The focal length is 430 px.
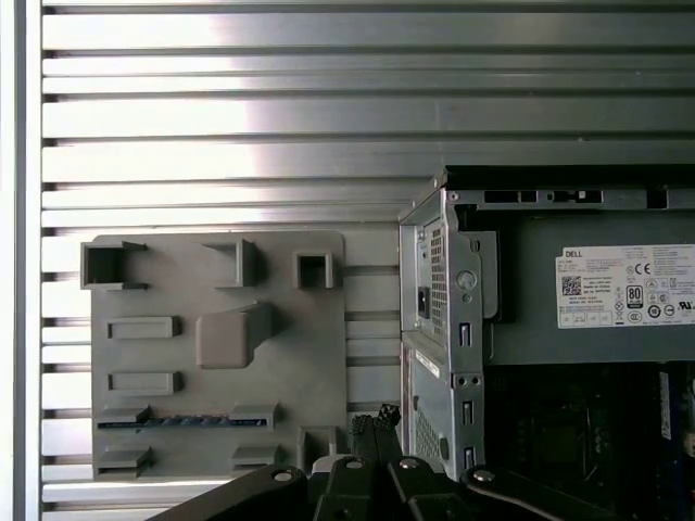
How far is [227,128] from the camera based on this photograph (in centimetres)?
38.1

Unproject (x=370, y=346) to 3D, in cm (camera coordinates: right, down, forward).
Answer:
(2.2, 7.1, 37.8)

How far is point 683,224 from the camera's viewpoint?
0.226 m

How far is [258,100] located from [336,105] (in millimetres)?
69

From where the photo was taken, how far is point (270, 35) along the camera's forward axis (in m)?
0.384

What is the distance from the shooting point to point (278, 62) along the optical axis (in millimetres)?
384

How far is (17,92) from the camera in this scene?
38.0cm

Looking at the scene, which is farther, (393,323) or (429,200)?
(393,323)

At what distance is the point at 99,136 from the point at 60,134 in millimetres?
35

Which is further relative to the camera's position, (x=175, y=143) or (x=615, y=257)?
(x=175, y=143)

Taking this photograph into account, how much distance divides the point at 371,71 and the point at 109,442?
1.302 feet

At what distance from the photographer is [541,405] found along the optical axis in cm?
36.0

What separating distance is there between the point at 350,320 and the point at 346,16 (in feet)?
0.897

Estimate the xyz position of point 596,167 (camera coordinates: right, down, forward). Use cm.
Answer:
(12.5, -4.9, 21.3)

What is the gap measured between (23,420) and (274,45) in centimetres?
39.8

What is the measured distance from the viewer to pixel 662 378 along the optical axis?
345 mm

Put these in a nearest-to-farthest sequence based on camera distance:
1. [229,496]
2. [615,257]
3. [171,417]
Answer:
[229,496]
[615,257]
[171,417]

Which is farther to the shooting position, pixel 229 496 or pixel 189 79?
pixel 189 79

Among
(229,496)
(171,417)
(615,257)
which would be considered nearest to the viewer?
(229,496)

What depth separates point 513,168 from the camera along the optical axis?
21.2 centimetres

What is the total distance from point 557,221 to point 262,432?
284 mm

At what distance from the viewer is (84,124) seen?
38.0 centimetres

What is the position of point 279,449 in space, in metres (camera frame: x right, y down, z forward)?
(-0.057, 0.157, 0.367)
